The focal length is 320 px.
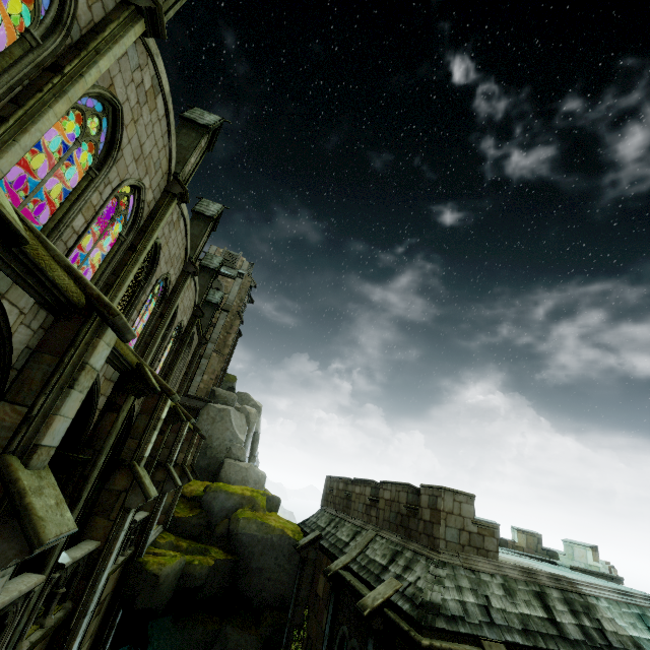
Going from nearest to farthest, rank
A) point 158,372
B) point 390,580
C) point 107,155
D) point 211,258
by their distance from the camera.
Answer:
point 107,155, point 390,580, point 158,372, point 211,258

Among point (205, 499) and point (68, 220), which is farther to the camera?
point (205, 499)

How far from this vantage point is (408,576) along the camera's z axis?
33.4 feet

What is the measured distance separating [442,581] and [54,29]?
16.0 metres

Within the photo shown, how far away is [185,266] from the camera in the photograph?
60.3 ft

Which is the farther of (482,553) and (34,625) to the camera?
(482,553)

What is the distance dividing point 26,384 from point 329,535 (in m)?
16.9

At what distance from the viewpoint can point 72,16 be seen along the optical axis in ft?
21.6

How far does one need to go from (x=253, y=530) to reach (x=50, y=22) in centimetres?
2240

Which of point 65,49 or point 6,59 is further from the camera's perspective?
point 65,49

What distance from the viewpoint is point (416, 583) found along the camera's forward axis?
31.7 feet

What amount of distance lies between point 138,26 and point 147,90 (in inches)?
87.7

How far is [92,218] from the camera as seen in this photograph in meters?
9.23

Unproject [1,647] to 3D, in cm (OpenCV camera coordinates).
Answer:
(-527, 526, 530)

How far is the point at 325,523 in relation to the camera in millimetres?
19016

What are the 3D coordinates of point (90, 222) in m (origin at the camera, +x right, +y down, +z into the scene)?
(-6.61, -2.88, 9.17)

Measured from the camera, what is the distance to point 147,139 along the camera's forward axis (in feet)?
35.2

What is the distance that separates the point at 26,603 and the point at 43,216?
8.15m

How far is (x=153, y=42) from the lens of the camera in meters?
9.27

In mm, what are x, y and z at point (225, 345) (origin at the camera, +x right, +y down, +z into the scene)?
(-10226, 2150, 33562)

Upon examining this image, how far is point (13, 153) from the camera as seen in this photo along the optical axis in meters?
5.77

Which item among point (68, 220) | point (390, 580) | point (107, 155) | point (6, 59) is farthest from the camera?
point (390, 580)

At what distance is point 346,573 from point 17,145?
15.9 metres
